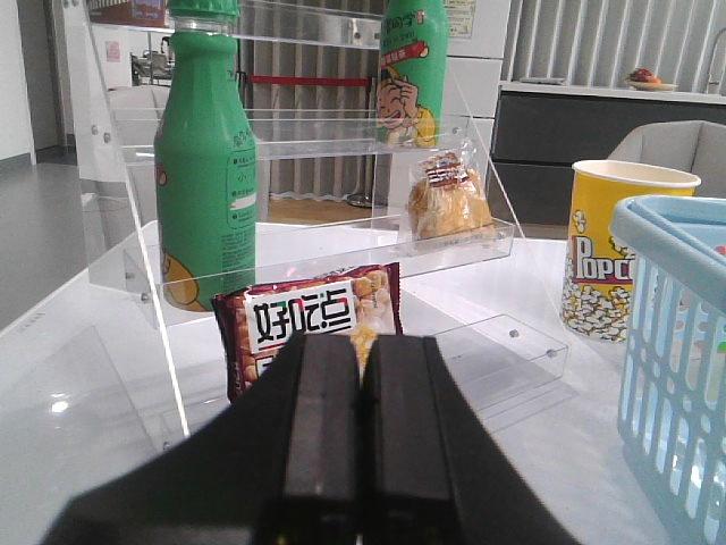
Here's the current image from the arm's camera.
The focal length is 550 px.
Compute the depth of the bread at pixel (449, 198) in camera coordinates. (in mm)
The distance between the camera and the bread at pixel (449, 198) comes out to 514 millimetres.
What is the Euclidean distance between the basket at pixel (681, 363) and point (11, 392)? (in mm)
The distance separating the basket at pixel (681, 363) and point (11, 392) is roughly 489 millimetres.
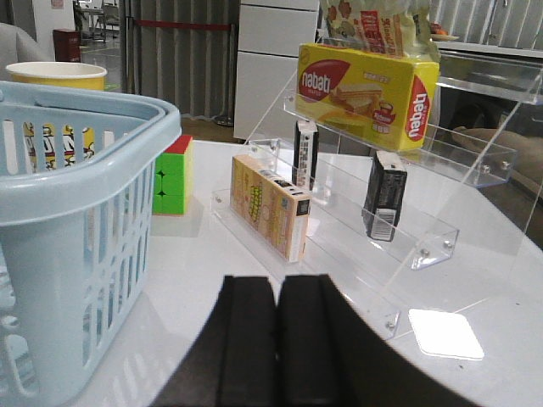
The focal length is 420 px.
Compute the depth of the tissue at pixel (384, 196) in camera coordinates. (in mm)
The distance between the camera and the tissue at pixel (384, 196) comes out to 384 millimetres.
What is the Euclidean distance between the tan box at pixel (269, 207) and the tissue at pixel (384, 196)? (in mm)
The distance separating the tan box at pixel (269, 207) and the tissue at pixel (384, 196) is roughly 155 millimetres.
